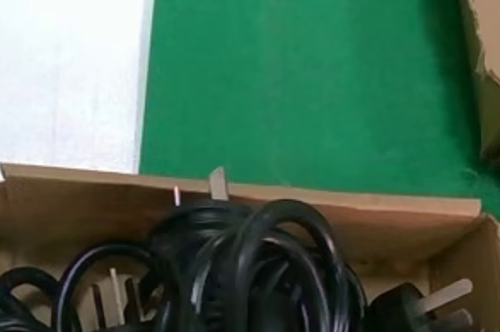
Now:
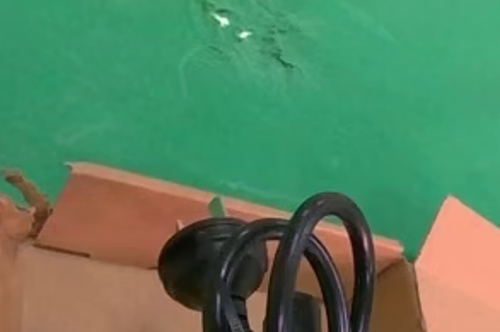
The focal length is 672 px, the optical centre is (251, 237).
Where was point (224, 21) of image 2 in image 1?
out of view
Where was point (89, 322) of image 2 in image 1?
out of view
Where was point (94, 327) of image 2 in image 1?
out of view
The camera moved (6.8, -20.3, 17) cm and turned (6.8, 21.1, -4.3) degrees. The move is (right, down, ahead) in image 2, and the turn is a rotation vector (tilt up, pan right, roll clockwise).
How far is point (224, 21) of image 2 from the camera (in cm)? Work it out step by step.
Same point in image 1: out of view, so can't triangulate
Depth: about 43.6 cm
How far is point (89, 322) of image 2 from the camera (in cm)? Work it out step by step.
Same point in image 1: out of view, so can't triangulate
Depth: about 28.9 cm
